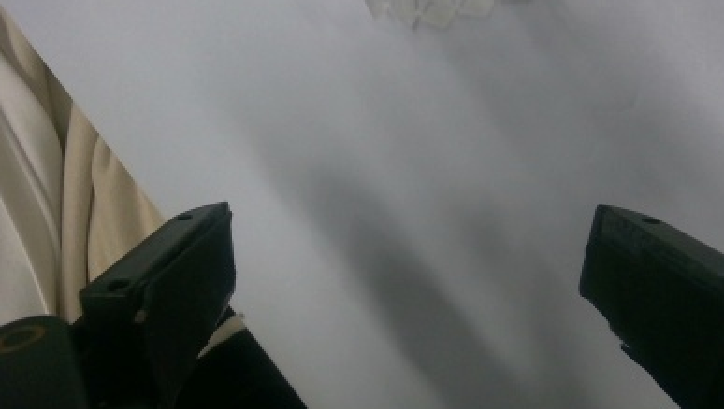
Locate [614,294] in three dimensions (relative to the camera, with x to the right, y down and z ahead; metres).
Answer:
(0.051, 0.018, 0.081)

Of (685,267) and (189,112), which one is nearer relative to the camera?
(685,267)

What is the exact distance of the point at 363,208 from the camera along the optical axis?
137 millimetres

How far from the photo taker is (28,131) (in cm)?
19.7

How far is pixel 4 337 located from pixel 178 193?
9.1cm

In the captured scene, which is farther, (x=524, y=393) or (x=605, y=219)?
(x=524, y=393)

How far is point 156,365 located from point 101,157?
0.581ft

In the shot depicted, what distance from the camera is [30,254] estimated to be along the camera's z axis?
0.195 meters

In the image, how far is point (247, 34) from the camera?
0.137 metres

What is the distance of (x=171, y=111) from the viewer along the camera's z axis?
0.143 m

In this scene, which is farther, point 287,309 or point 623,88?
point 287,309

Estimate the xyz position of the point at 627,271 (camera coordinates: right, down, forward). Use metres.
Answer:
(0.051, 0.013, 0.077)

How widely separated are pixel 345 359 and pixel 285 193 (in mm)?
62

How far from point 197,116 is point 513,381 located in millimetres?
141

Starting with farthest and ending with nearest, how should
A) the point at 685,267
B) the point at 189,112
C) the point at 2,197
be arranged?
the point at 2,197, the point at 189,112, the point at 685,267

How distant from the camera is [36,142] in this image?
199 mm

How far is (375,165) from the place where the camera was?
5.31 inches

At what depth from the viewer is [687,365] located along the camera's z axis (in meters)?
0.065

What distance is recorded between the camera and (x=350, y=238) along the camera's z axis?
13.8 centimetres

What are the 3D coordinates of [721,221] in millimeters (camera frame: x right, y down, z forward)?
(108, 5, 120)

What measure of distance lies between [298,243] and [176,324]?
7.2 cm

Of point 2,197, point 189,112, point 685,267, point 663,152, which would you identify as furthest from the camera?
point 2,197

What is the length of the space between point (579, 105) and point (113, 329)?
0.429 feet
